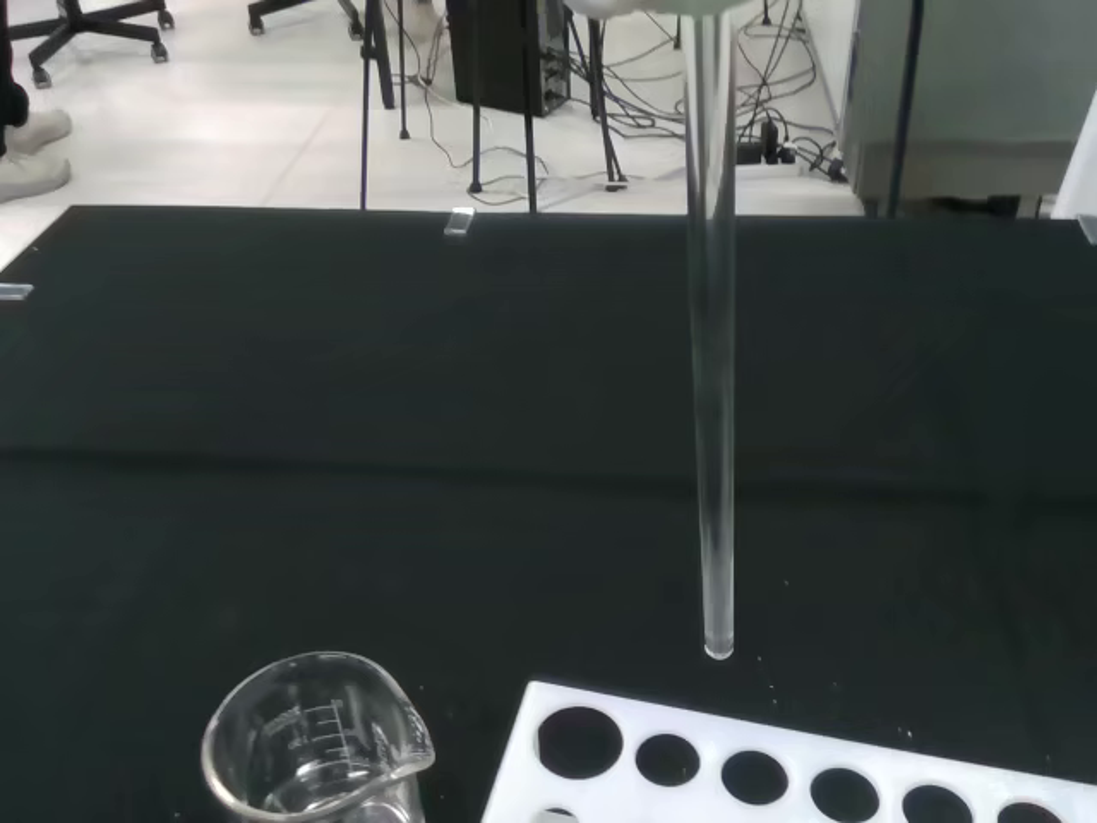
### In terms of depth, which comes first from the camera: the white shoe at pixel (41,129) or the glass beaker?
glass beaker

